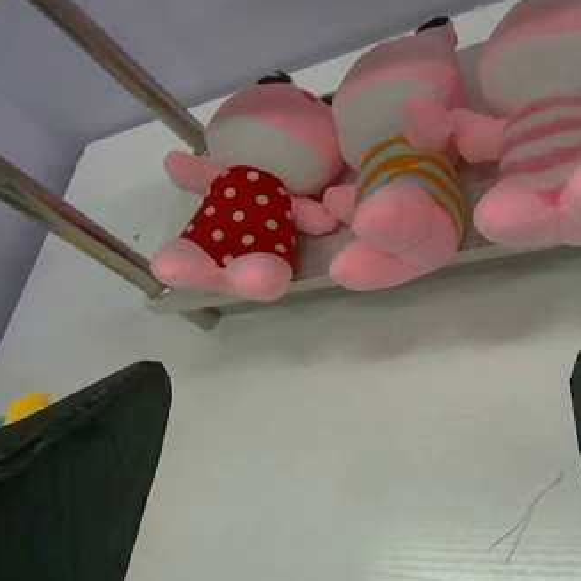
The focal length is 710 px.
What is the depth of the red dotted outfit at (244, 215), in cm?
51.0
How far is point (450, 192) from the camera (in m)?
0.431
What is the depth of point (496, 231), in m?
0.387
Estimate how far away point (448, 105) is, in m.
0.431
